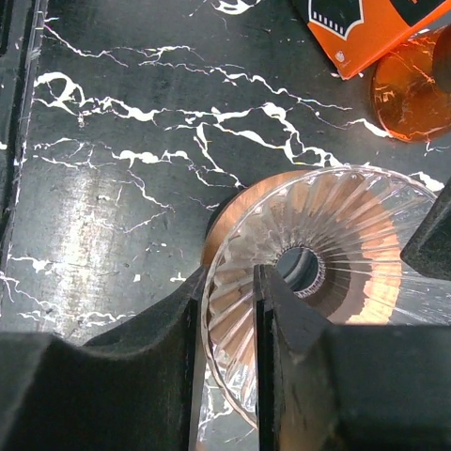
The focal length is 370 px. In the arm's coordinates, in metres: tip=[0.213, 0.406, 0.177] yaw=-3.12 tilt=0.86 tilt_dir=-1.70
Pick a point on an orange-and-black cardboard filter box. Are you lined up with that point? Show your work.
Orange-and-black cardboard filter box: pixel (356, 32)
Spot straight below the gripper: (232, 269)
Error right in the image ≈ 0.105 m
Error up in the image ≈ 0.156 m
Image right, in the arm's axes = (cos(yaw), sin(yaw)) = (cos(-3.12), sin(-3.12)) = (-1.000, -0.022)
Image up, in the arm's axes = (-sin(yaw), cos(yaw)) = (0.022, -1.000)
Move = error right * image right + error up * image up = 0.105 * (-1.000, -0.022) + 0.156 * (0.022, -1.000) = (-0.102, -0.158) m
Goal = tip + move = (0.213, 0.406) + (-0.102, -0.158) = (0.111, 0.248) m
Distance to move = sqrt((-0.102)^2 + (-0.158)^2) = 0.188 m
Lined up (within 0.02 m)? 0.188 >= 0.02, so no
